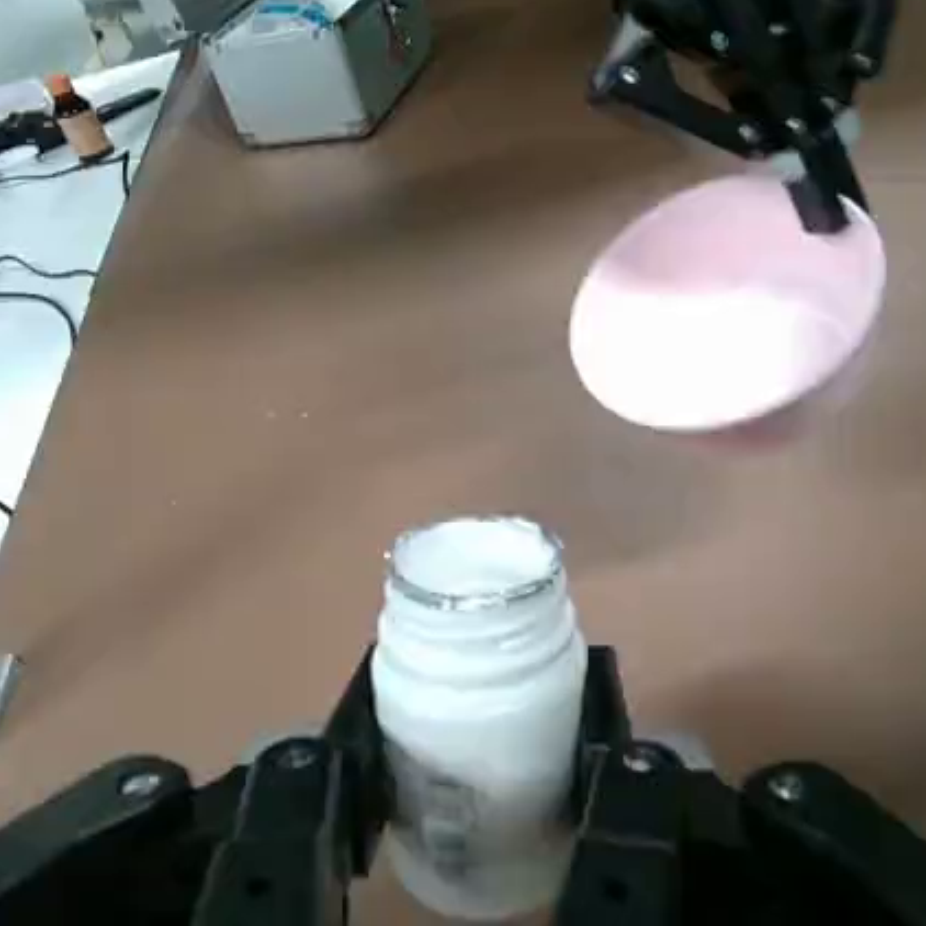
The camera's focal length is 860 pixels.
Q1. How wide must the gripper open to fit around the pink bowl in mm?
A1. Around 118 mm, I'd say.

